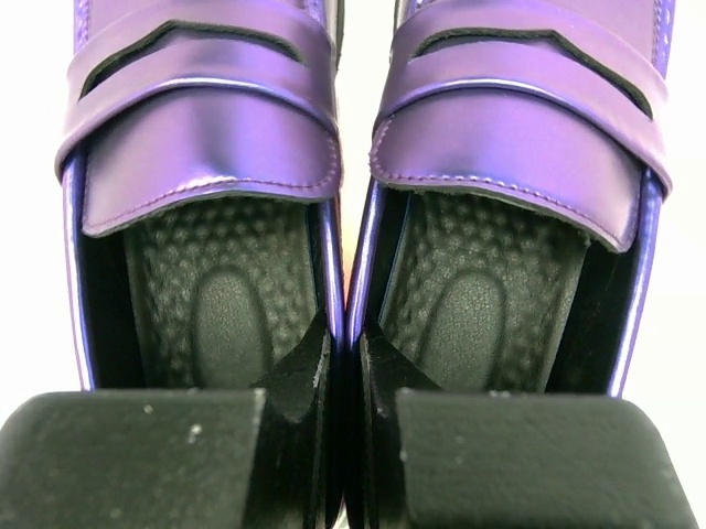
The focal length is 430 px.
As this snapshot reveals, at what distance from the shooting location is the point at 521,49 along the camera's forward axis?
0.092 m

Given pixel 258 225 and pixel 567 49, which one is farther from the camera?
pixel 258 225

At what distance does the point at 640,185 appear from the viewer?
0.103 metres

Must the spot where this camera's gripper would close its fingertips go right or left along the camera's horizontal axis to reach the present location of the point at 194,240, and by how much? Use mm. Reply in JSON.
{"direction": "left", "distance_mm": 47}

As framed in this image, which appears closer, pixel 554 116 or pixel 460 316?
pixel 554 116

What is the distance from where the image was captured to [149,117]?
0.308ft

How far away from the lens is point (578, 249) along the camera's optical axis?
0.126 metres

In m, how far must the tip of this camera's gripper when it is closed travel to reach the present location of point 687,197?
0.415

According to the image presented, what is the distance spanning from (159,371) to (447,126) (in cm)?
11.2

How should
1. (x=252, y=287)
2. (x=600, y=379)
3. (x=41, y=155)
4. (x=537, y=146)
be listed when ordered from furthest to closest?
(x=41, y=155) → (x=252, y=287) → (x=600, y=379) → (x=537, y=146)

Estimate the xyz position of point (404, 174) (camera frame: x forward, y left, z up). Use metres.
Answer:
(0.088, -0.010, 0.019)

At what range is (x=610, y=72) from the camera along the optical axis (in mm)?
95

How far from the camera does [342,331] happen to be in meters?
0.112

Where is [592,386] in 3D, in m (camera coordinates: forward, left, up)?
(0.117, -0.065, -0.033)

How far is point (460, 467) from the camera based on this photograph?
3.1 cm

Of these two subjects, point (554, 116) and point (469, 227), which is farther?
point (469, 227)

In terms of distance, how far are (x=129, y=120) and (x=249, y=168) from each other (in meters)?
0.031

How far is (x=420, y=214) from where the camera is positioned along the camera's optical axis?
0.432 feet

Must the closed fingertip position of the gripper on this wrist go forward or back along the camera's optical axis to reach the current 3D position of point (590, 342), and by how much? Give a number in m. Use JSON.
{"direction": "back", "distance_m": 0.031}

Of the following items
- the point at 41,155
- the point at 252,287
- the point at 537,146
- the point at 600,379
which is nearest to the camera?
the point at 537,146

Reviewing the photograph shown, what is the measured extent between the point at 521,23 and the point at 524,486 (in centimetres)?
9.6

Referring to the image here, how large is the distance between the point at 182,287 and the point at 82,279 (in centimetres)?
3.1

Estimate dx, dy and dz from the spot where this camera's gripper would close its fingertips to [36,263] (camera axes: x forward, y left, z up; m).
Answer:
(0.244, 0.288, 0.021)

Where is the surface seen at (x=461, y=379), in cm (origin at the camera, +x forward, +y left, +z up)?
(13.1, -3.3, -3.4)

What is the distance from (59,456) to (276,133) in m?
0.077

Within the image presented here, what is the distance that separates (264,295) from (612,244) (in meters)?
0.096

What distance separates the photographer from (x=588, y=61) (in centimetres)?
9.4
